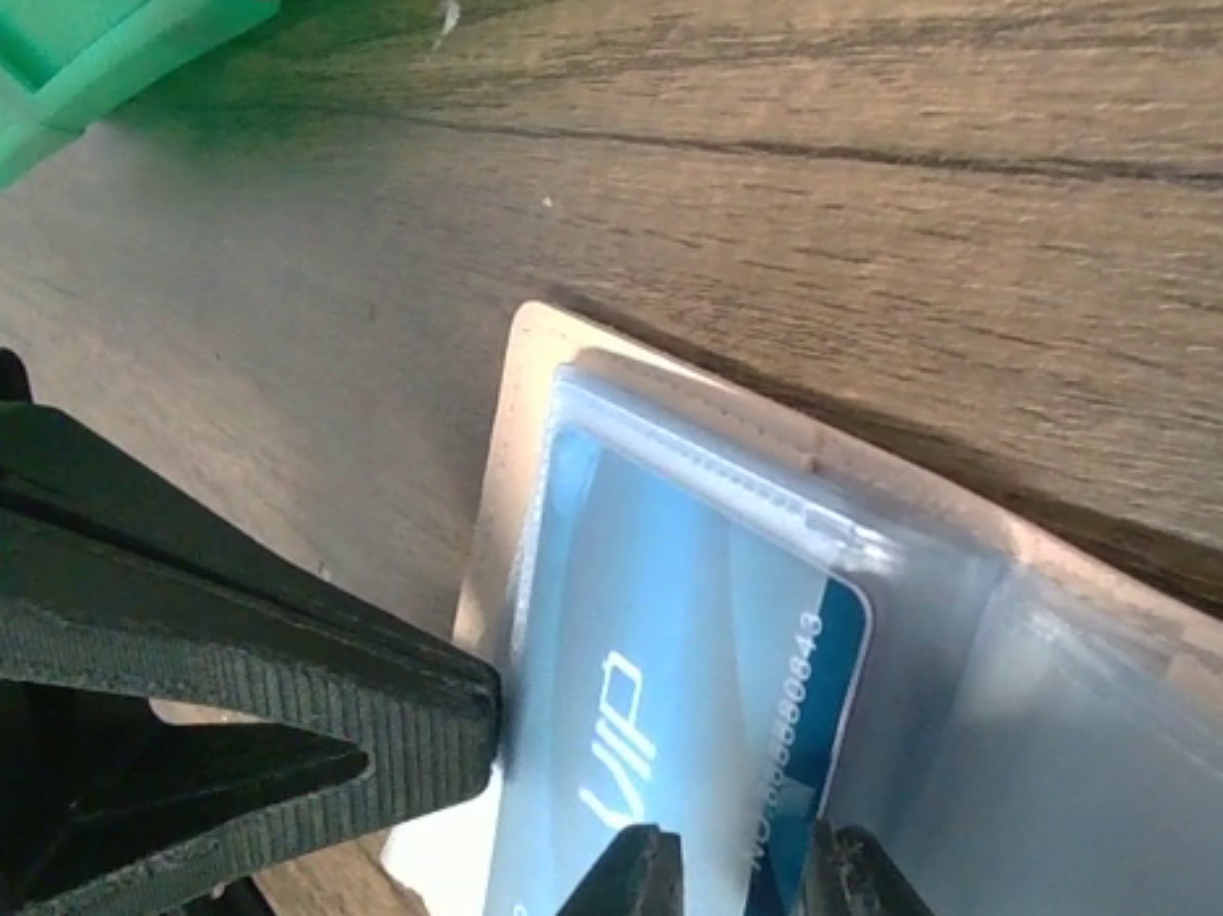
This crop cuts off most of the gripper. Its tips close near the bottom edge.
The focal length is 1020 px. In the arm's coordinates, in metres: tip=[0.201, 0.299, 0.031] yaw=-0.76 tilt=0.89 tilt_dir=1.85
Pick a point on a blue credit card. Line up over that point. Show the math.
Blue credit card: pixel (684, 674)
Going straight down, the gripper lands at: (768, 878)
Error right in the picture ≈ -0.013 m
Error up in the picture ≈ 0.018 m
Picture right, in the arm's axes = (cos(yaw), sin(yaw)) = (cos(-0.76), sin(-0.76)) = (0.725, -0.689)
Picture up, in the arm's axes = (-sin(yaw), cos(yaw)) = (0.689, 0.725)
Move = error right · picture right + error up · picture up = -0.013 · (0.725, -0.689) + 0.018 · (0.689, 0.725) = (0.003, 0.022) m
Goal = tip + move = (0.201, 0.299) + (0.003, 0.022) = (0.204, 0.321) m
Distance to move = √(0.003² + 0.022²) = 0.022 m
Lined up before the move (within 0.02 m)? 0.022 ≥ 0.02, so no
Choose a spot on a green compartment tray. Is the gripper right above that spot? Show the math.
Green compartment tray: pixel (74, 3)
Going straight down, the gripper lands at: (768, 878)
Error right in the picture ≈ -0.145 m
Error up in the picture ≈ 0.124 m
Picture right, in the arm's axes = (cos(yaw), sin(yaw)) = (cos(-0.76), sin(-0.76)) = (0.725, -0.689)
Picture up, in the arm's axes = (-sin(yaw), cos(yaw)) = (0.689, 0.725)
Move = error right · picture right + error up · picture up = -0.145 · (0.725, -0.689) + 0.124 · (0.689, 0.725) = (-0.020, 0.190) m
Goal = tip + move = (0.201, 0.299) + (-0.020, 0.190) = (0.181, 0.489) m
Distance to move = √((-0.020)² + 0.190²) = 0.191 m
Lined up (within 0.02 m)? 0.191 ≥ 0.02, so no
